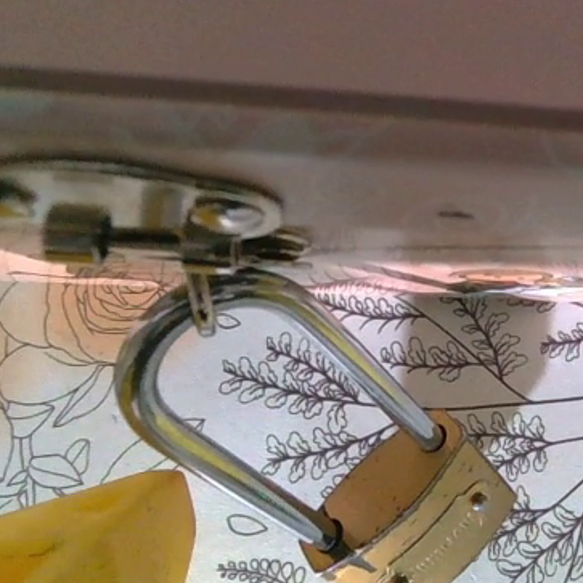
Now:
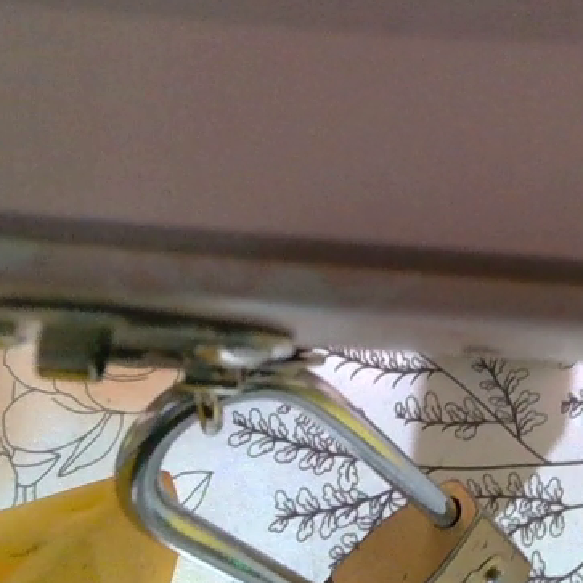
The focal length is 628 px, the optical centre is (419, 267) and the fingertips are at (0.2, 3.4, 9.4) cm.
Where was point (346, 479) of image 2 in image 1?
[335, 422]
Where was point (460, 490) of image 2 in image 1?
[445, 417]
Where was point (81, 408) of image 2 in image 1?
[73, 361]
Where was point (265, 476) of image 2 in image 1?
[257, 422]
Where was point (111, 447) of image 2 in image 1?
[105, 397]
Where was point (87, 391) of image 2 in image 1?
[79, 342]
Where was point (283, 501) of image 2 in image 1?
[275, 445]
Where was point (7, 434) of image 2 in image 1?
[1, 388]
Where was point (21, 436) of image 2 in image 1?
[15, 389]
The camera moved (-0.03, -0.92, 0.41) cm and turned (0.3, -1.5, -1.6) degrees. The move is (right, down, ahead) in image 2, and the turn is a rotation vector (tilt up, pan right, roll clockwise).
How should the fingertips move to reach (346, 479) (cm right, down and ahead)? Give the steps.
In image 1: (335, 422)
Lens distortion: small
Corrected for the turn = (335, 422) rotated by (-0.3, 1.5, 1.6) degrees = (347, 423)
Disparity in y = 423 - 479 = -56 px
Pixels from centre = 423 - 267 = 156 px
Depth = (focal length * move down - pixels from centre * move ahead) / disparity = (628 * (-0.92) - 156 * 0.41) / (-56) = (-577.76 - 63.96) / (-56) = -641.72 / (-56) = 11.5 cm
Right of the camera = (x - centre x) * depth / focal length = (346 - 419) * 11.5 / 628 = -1.3 cm
Down from the camera = (y - centre y) * depth / focal length = (479 - 267) * 11.5 / 628 = 3.9 cm
From the fingertips = (right, down, depth) - fingertips = (-1.3, 3.9, 11.5) - (0.2, 3.4, 9.4) = (-1.5, 0.5, 2.1) cm
Would the fingertips close on that exact spot? no
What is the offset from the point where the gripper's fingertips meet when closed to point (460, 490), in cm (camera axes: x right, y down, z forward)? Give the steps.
In image 1: (445, 417)
Lens distortion: small
Corrected for the turn = (445, 417) rotated by (-0.3, 1.5, 1.6) degrees = (457, 422)
Disparity in y = 422 - 490 = -68 px
Pixels from centre = 422 - 267 = 155 px
Depth = (focal length * move down - pixels from centre * move ahead) / disparity = (628 * (-0.92) - 155 * 0.41) / (-68) = (-577.76 - 63.55) / (-68) = -641.31 / (-68) = 9.4 cm
Right of the camera = (x - centre x) * depth / focal length = (460 - 419) * 9.4 / 628 = 0.6 cm
Down from the camera = (y - centre y) * depth / focal length = (490 - 267) * 9.4 / 628 = 3.3 cm
From the fingertips = (right, down, depth) - fingertips = (0.6, 3.3, 9.4) - (0.2, 3.4, 9.4) = (0.4, -0.1, 0.0) cm
Would the fingertips close on that exact spot? yes
